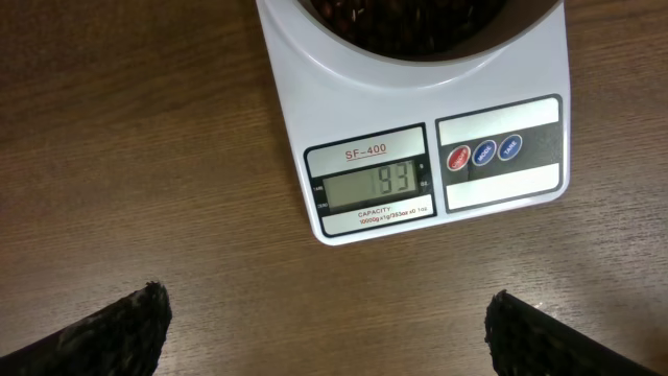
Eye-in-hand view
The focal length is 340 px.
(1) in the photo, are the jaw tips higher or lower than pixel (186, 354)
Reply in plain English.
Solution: In the photo, the jaw tips appear higher than pixel (186, 354).
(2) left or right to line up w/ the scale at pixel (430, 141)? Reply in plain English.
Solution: Right.
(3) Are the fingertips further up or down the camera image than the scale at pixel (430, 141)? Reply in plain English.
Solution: The fingertips are further down in the camera image.
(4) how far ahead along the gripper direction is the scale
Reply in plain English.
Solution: Estimated 10.8 cm.
